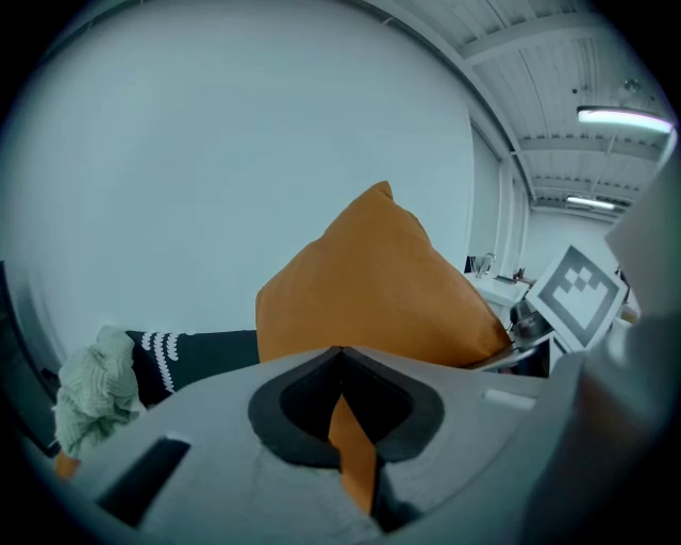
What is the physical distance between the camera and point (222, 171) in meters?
0.426

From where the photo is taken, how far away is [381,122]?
602mm

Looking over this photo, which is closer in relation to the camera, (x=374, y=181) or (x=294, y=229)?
(x=294, y=229)

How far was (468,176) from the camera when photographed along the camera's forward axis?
3.209ft

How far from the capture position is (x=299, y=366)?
0.079 meters

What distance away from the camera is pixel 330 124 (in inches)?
20.57

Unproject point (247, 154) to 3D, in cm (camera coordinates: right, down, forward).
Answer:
(-32.7, -40.5, 44.4)

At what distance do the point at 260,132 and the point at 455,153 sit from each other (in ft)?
4.116

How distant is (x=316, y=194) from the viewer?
1.900 feet

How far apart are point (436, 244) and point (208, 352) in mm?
1313

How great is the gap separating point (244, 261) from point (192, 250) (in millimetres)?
196

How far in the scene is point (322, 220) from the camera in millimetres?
615

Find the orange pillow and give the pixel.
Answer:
[372,287]

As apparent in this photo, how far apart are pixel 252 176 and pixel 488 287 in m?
1.579

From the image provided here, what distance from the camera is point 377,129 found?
603 millimetres

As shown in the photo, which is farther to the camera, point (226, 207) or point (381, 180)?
point (381, 180)

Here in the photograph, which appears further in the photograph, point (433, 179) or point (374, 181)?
point (433, 179)

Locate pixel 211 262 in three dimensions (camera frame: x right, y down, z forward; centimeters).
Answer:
(-45.9, -2.8, 48.0)
